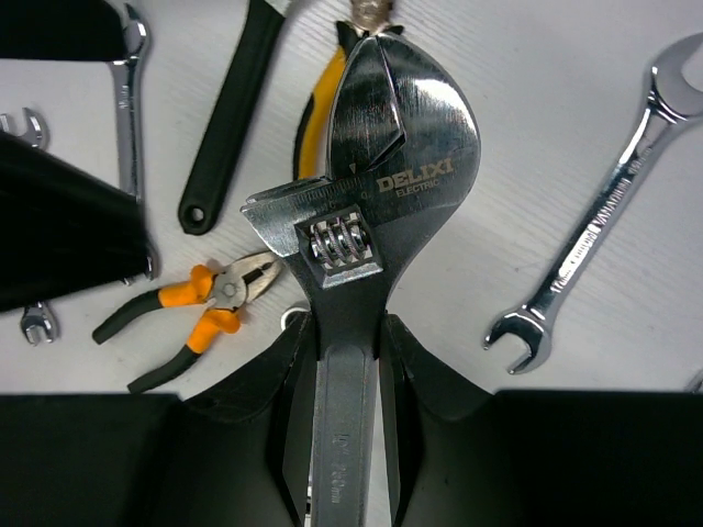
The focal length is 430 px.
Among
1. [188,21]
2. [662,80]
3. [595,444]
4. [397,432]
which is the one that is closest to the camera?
[595,444]

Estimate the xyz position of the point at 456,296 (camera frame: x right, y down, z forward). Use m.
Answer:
(0.059, 0.019, 0.236)

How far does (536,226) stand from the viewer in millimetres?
222

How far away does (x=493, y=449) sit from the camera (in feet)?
0.125

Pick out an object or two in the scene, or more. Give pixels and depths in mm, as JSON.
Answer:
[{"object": "silver adjustable wrench", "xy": [385, 187], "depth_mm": 112}]

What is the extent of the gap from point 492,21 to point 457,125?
0.460ft

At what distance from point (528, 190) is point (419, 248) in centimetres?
12.6

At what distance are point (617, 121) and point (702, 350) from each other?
4.95 inches

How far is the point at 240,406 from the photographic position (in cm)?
6.9

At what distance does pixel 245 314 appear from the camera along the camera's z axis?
0.843 feet

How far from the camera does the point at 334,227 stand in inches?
4.64

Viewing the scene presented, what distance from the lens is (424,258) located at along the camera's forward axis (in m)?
0.235

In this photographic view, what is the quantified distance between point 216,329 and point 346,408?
0.448 ft

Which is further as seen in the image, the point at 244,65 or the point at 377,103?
the point at 244,65

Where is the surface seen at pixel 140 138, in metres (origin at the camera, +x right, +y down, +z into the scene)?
(-0.120, -0.071, 0.248)

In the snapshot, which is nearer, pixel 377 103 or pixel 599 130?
pixel 377 103

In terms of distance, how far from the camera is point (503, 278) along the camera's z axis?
0.230m

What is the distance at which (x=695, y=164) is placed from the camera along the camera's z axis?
0.674ft
